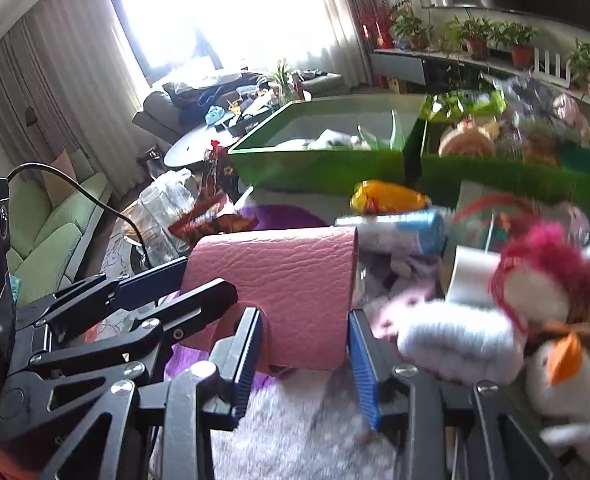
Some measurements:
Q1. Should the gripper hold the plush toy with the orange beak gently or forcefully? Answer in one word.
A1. Gently

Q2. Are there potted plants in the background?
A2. Yes, on the shelf.

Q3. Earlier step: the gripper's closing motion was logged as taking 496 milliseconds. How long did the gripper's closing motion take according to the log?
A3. The closing motion was logged as taking 496 milliseconds.

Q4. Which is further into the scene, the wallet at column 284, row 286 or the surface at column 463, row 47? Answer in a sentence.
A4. The surface at column 463, row 47 is further away.

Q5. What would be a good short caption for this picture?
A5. A black robotic gripper holds a pink leather-like item above a cluttered table in a bright living room.

